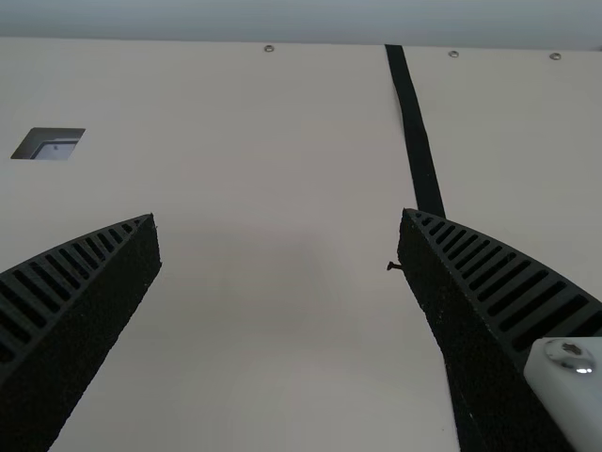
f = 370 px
Quick one: depth of point (x=371, y=199)? (in centimetres) around 35.4 centimeters
Between the black strip @ (x=415, y=123) and point (x=120, y=257), what's the distance? (in centimetres) around 38.6 centimeters
What is the depth value of the black strip @ (x=415, y=123)? (in centimetres) around 41.9 centimeters
what is distance of point (x=181, y=70) to the camera
(in centimetres) around 48.4 centimeters
distance camera point (x=120, y=257)
(in centimetres) around 9.9 centimeters
Please compute the straight-line distance between point (x=371, y=199) and point (x=396, y=164). (in centimetres) around 5.7 centimeters
depth of point (x=423, y=341)
(in centimetres) around 27.2 centimeters
Compared with point (x=253, y=329), is point (x=460, y=24) closer to the camera? (yes/no) no
